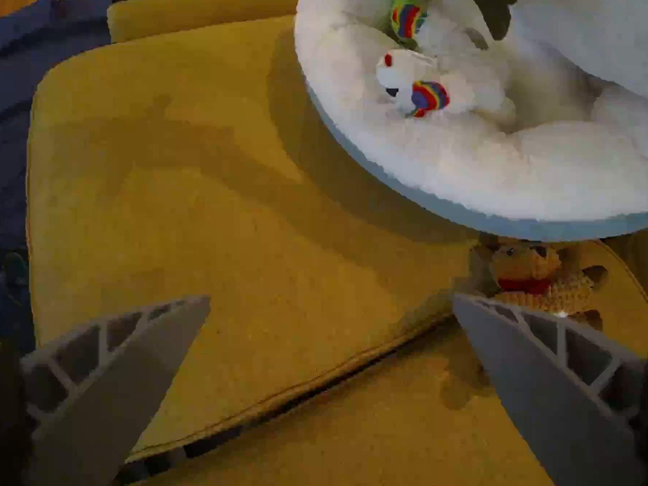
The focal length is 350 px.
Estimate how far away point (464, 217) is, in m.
0.312
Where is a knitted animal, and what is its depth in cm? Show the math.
Location: (536, 275)
Endpoints: (479, 259), (594, 291)
Size in the image = √((594 − 479)² + (291 − 259)²) = 119 px
True size ≈ 12.4 cm
Depth = focal length × true size ÷ size in the image = 350 × 12.4 ÷ 119 = 36.5 cm
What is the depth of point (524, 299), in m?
0.322
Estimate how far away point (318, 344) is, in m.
0.342
